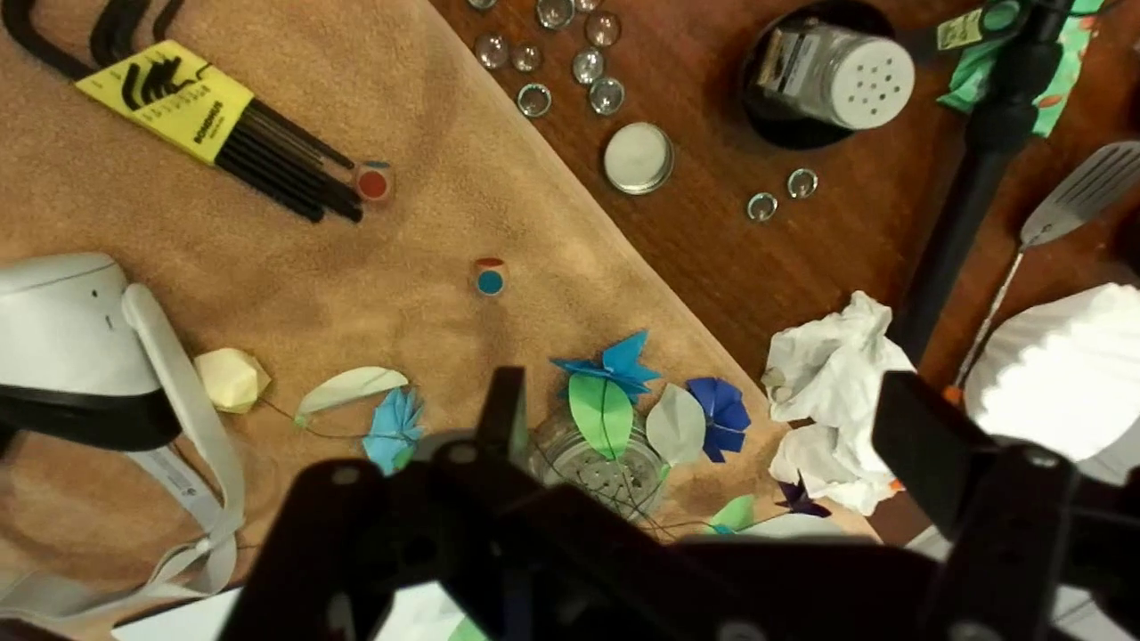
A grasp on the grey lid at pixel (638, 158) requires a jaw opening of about 45 mm.
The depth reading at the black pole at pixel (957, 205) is 425 mm.
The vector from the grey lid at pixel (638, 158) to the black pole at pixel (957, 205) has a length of 211 mm.
